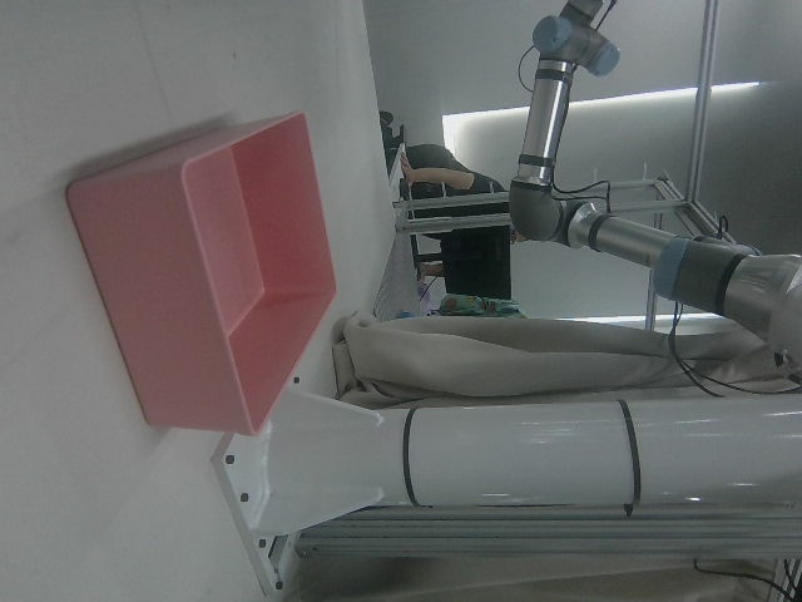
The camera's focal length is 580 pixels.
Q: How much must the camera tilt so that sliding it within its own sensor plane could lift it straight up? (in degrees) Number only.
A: 9
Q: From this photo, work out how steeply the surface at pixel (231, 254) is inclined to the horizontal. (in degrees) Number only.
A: 1
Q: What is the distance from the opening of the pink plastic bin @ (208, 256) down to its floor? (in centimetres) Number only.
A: 9.9
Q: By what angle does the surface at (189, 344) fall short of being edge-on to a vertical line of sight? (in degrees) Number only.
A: 4
